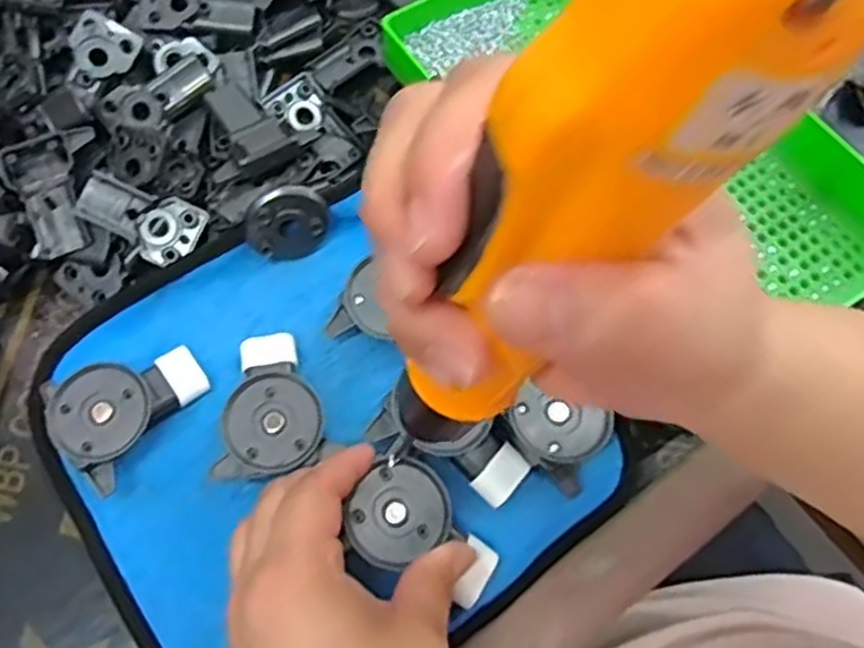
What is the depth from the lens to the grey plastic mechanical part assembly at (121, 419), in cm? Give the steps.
Edge pixels: (69, 462), (185, 346)
Actual span across the line of sight ≈ 7.4 cm
Apparent span = sqrt((185 - 69)^2 + (462 - 346)^2) = 164 px
Focal length ≈ 760 px
Depth = focal length * actual span / apparent span = 760 * 7.4 / 164 = 34.3 cm
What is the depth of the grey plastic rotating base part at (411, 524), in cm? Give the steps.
Edge pixels: (357, 486), (475, 604)
Actual span across the line of sight ≈ 6.8 cm
Apparent span = sqrt((475 - 357)^2 + (604 - 486)^2) = 167 px
Depth = focal length * actual span / apparent span = 760 * 6.8 / 167 = 30.9 cm
